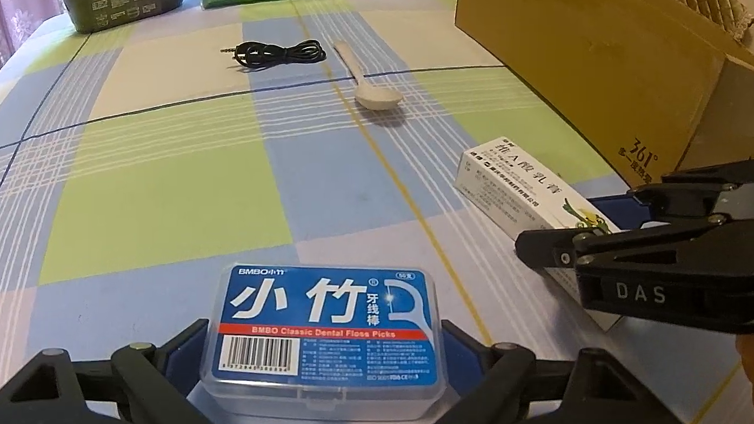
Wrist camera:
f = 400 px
Q: how long is the blue label near (300,325) actually, not in the image
Use centimeters. Roughly is fine. Write numbers in words.
A: Seven centimetres
Q: how far between the box near (622,91) and the spoon near (369,95)
Use centimeters. Roughly is fine. Write numbers in words.
A: Twenty centimetres
Q: between the blue label near (300,325) and the spoon near (369,95) which is further from camera
A: The spoon
